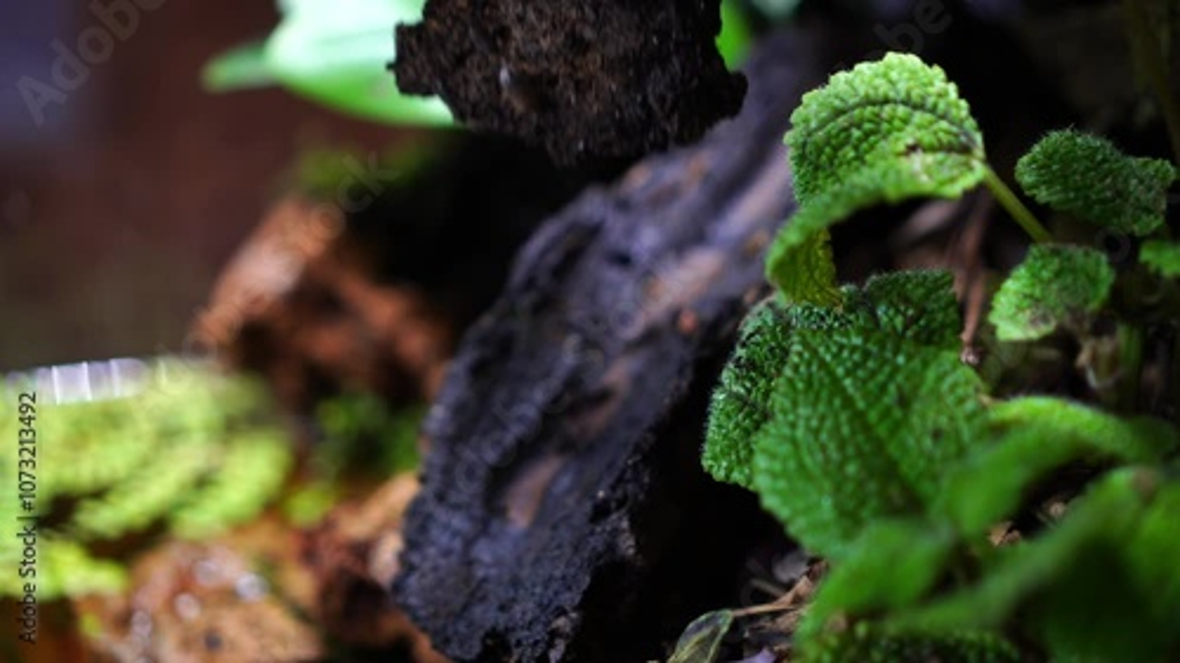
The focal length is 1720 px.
### What's the depth of the green textured leaf at pixel (772, 345) in this frame? Round it. Write numbers in words.
six inches

### nearer the camera? the dark bark at pixel (602, 409) or the plant stem at pixel (1129, 366)
the plant stem

### Can you tell whether the dark bark at pixel (602, 409) is broader than 1 inch?
yep

